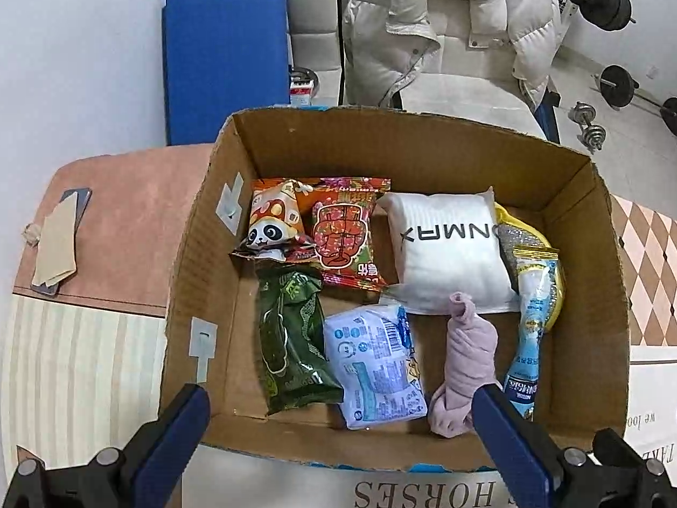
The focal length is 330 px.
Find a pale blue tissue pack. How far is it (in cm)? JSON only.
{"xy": [376, 366], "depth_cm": 23.6}
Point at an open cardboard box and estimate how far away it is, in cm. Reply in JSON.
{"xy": [600, 269], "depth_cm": 21.7}
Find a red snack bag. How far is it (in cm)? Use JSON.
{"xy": [344, 234], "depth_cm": 27.3}
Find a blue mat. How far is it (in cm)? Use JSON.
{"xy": [224, 54], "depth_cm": 56.3}
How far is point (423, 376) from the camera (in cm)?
27.9
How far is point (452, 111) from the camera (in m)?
0.713
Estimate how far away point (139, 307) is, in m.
0.308
